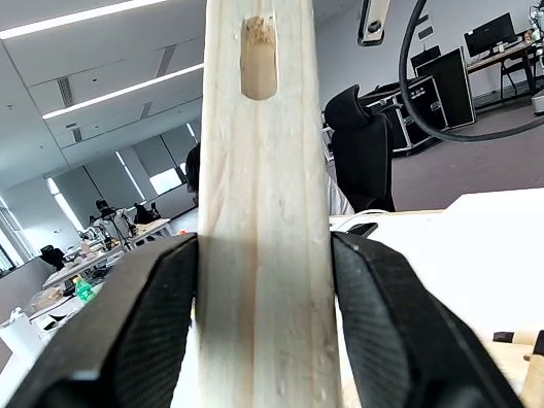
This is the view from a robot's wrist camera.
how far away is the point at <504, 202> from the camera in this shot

65 centimetres

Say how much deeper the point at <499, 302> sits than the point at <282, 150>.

32 centimetres

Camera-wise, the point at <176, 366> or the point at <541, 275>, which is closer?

the point at <176, 366>

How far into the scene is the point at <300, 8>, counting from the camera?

11 centimetres

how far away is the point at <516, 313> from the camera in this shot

39 centimetres

